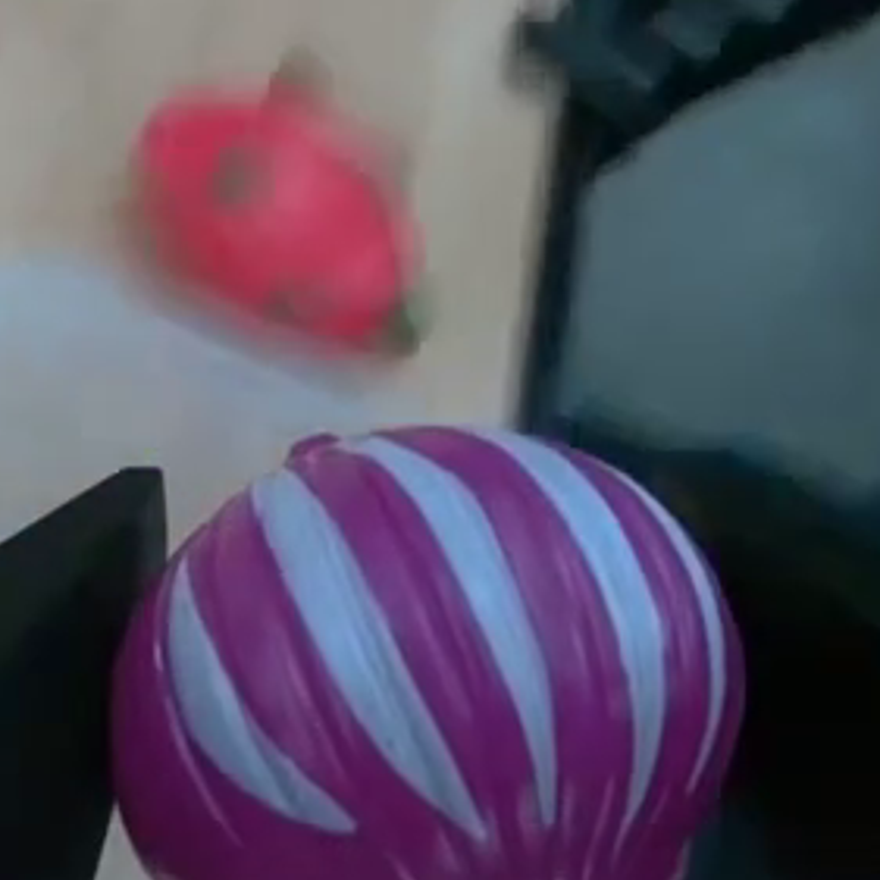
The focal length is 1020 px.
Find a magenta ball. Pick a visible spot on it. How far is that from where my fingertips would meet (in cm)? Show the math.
Where the fingertips would meet: at (421, 521), depth ≈ 11.0 cm
Magenta ball: at (427, 696), depth ≈ 6.9 cm
Ahead = object depth − fingertip depth = 6.9 − 11.0 = -4.1 cm
Right of the fingertips ≈ -0.3 cm
Down from the fingertips ≈ 0.5 cm
Distance = √(ahead² + right² + down²) = √((-4.1)² + (-0.3)² + 0.5²) = 4.1 cm
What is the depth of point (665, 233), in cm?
141.2
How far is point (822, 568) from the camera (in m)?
0.080
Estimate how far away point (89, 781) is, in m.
0.081
